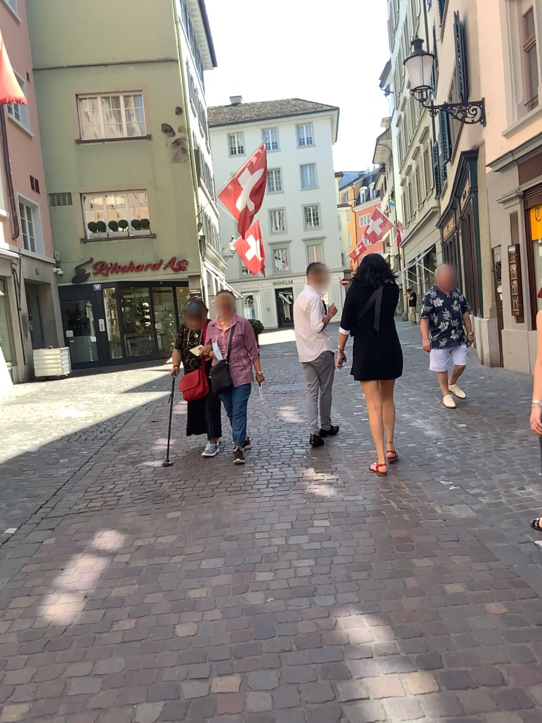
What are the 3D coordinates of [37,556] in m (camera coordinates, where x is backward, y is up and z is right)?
(-3.52, -1.15, -1.38)

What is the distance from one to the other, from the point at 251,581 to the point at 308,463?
2097 millimetres

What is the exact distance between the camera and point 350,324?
15.4 ft

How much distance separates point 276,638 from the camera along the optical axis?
7.92 feet

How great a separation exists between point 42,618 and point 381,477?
2571 mm

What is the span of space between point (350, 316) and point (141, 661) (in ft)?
9.93

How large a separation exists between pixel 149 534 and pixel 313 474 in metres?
1.46

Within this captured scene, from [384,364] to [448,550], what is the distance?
1759mm

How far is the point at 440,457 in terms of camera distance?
4875 millimetres

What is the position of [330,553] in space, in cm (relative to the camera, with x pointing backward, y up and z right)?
(-320, -103, 31)

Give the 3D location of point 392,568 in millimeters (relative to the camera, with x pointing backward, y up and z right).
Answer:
(-2986, -1036, 599)

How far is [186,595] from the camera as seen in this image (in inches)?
112

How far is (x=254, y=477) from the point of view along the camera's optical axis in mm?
4703

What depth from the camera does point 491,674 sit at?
6.93 ft

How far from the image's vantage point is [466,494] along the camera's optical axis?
402 centimetres

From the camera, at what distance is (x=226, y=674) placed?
2199mm

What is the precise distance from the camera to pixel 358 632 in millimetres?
2416
